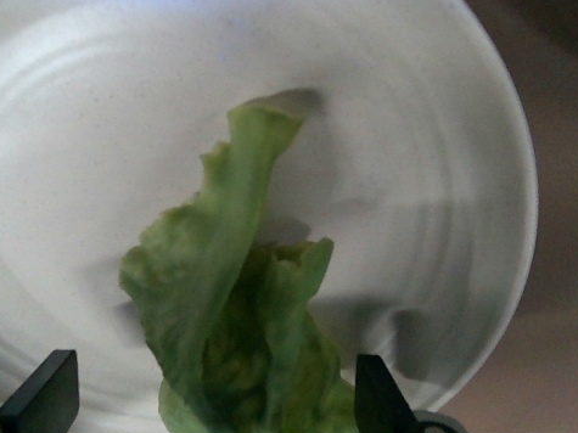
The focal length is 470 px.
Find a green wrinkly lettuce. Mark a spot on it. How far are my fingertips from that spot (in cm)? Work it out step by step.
Where the fingertips would meet: pixel (217, 376), depth ≈ 16.4 cm
Green wrinkly lettuce: pixel (256, 388), depth ≈ 12.0 cm
Ahead = object depth − fingertip depth = 12.0 − 16.4 = -4.4 cm
Right of the fingertips ≈ 1.3 cm
Down from the fingertips ≈ -1.4 cm
Distance = √(ahead² + right² + down²) = √((-4.4)² + 1.3² + (-1.4)²) = 4.8 cm
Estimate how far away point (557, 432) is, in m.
0.188
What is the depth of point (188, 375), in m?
0.113
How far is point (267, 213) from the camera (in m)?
0.136
